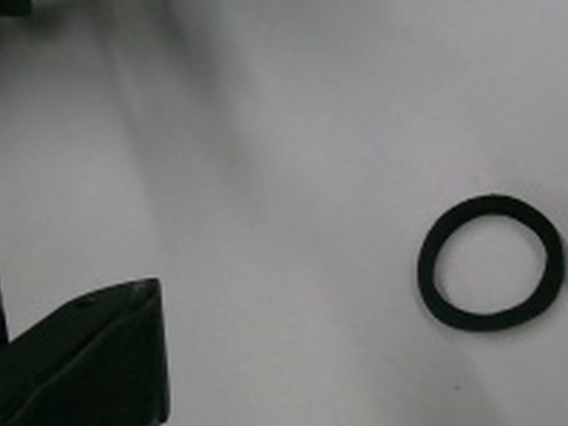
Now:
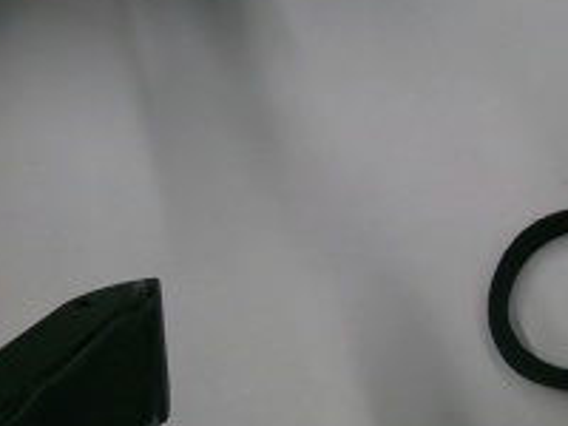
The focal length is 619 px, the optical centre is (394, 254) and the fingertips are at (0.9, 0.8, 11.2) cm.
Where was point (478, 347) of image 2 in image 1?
[412, 308]
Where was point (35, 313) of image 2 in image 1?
[39, 316]
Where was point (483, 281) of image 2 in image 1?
[413, 257]
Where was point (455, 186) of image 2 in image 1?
[389, 187]
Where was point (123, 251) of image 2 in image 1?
[122, 261]
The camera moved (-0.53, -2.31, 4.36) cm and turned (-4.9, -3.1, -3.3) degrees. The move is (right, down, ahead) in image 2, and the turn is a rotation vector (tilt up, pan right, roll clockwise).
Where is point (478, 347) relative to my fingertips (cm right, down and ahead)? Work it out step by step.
In image 1: (412, 308)
Lens distortion: small
Corrected for the turn = (412, 308) rotated by (4.9, 3.1, 3.3) degrees = (444, 257)
Shift in y = 257 - 347 = -90 px
Pixels from centre = 257 - 254 = 3 px
Depth = (focal length * move down - pixels from centre * move ahead) / shift = (619 * (-2.31) - 3 * 4.36) / (-90) = (-1429.89 - 13.08) / (-90) = -1442.97 / (-90) = 16.0 cm
Right of the camera = (x - centre x) * depth / focal length = (478 - 394) * 16.0 / 619 = 2.2 cm
Down from the camera = (y - centre y) * depth / focal length = (347 - 254) * 16.0 / 619 = 2.4 cm
From the fingertips = (right, down, depth) - fingertips = (2.2, 2.4, 16.0) - (0.9, 0.8, 11.2) = (1.3, 1.6, 4.8) cm
Between the fingers? no
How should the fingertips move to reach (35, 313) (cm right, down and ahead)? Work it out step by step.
In image 1: (39, 316)
Lens distortion: small
Corrected for the turn = (39, 316) rotated by (4.9, 3.1, 3.3) degrees = (82, 243)
Shift in y = 243 - 313 = -70 px
Pixels from centre = 243 - 254 = -11 px
Depth = (focal length * move down - pixels from centre * move ahead) / shift = (619 * (-2.31) - (-11) * 4.36) / (-70) = (-1429.89 - (-47.96)) / (-70) = -1381.93 / (-70) = 19.7 cm
Right of the camera = (x - centre x) * depth / focal length = (35 - 394) * 19.7 / 619 = -11.4 cm
Down from the camera = (y - centre y) * depth / focal length = (313 - 254) * 19.7 / 619 = 1.9 cm
From the fingertips = (right, down, depth) - fingertips = (-11.4, 1.9, 19.7) - (0.9, 0.8, 11.2) = (-12.3, 1.1, 8.5) cm
Between the fingers? no
